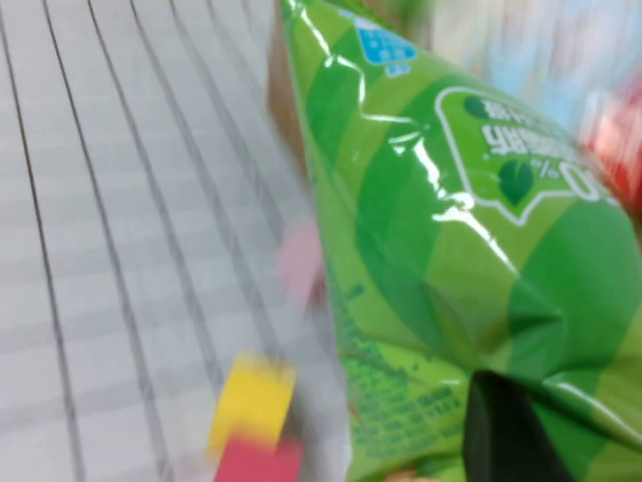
Measure the straight-line distance from the point at (289, 139) to the point at (247, 95).
(a) 0.141 m
(b) 0.230 m
(c) 0.086 m
(d) 0.053 m
c

Which object lies further away from the lens, the point at (584, 458) or the point at (248, 137)?
(a) the point at (584, 458)
(b) the point at (248, 137)
b

For this image, determine the depth of the point at (489, 413).
(a) 0.097 m
(b) 0.184 m
(c) 0.027 m
(d) 0.051 m
a

Quick one: the point at (314, 272) or the point at (289, 139), which is farther out from the camera?
(a) the point at (289, 139)
(b) the point at (314, 272)
a

What depth does the camera see the point at (81, 72) at?
(a) 0.514 m
(b) 0.342 m
a

What's the distance from my viewpoint to the point at (247, 95)?
(a) 1.077 m
(b) 0.545 m
b

